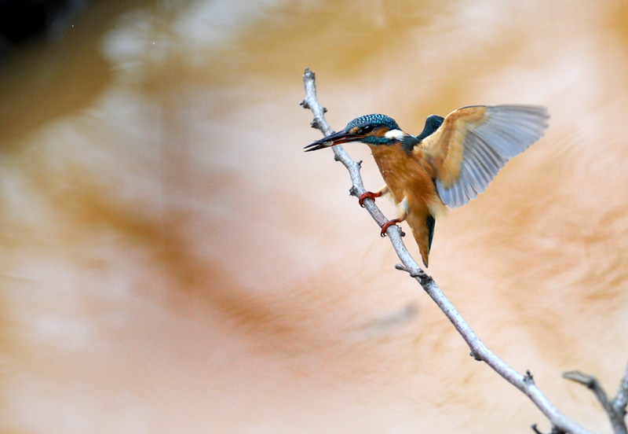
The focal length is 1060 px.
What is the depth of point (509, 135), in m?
0.605
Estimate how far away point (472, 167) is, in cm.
63.0
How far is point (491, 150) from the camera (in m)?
0.616
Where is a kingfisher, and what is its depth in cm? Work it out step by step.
Location: (441, 159)
Edge pixels: (307, 149), (547, 126)
Apparent span = sqrt((547 - 307)^2 + (149 - 126)^2) = 241 px
Physical span ≈ 14.5 cm
Distance = focal length * physical span / apparent span = 1060 * 14.5 / 241 = 63.8 cm
